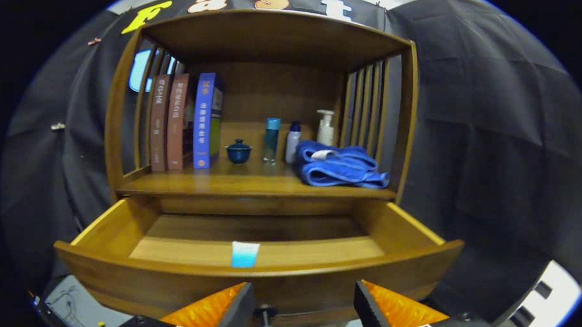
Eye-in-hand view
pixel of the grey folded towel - can't see any grey folded towel
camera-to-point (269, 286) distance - 6 inches
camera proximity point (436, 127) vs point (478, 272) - point (478, 272)
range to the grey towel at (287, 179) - no grey towel in this image
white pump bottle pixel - (326, 126)
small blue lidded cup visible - yep
